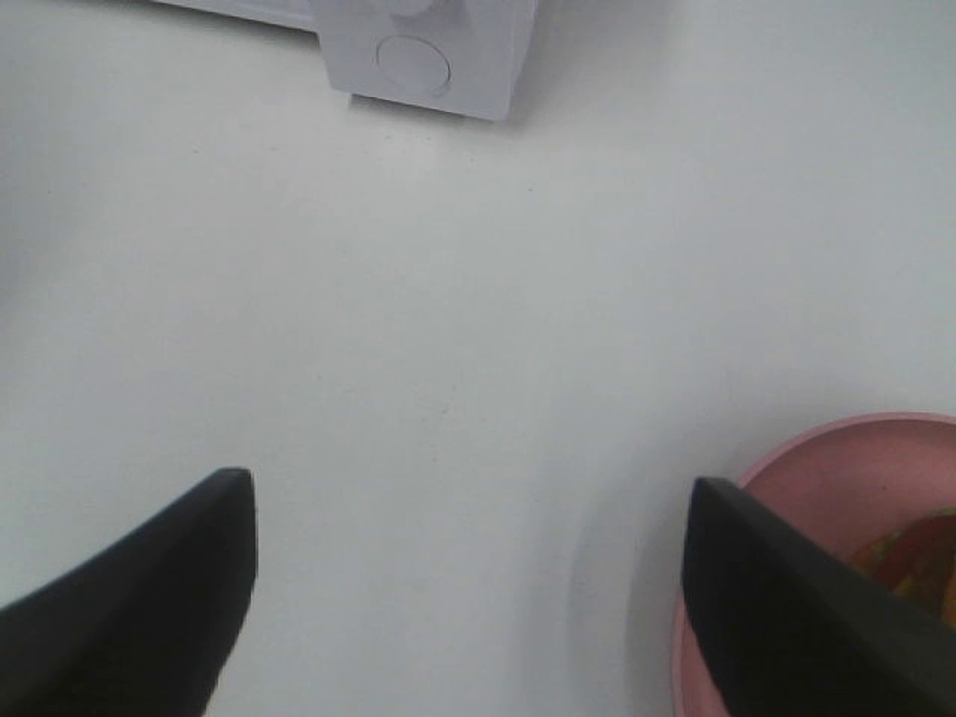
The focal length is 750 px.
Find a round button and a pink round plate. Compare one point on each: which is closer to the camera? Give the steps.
Round button: at (413, 63), depth ≈ 35.0 cm
Pink round plate: at (858, 477), depth ≈ 30.6 cm
Compare the depths: 30.6 < 35.0
Closer to the camera: pink round plate
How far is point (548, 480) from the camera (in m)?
0.316
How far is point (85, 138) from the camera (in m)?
0.383
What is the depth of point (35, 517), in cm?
31.0
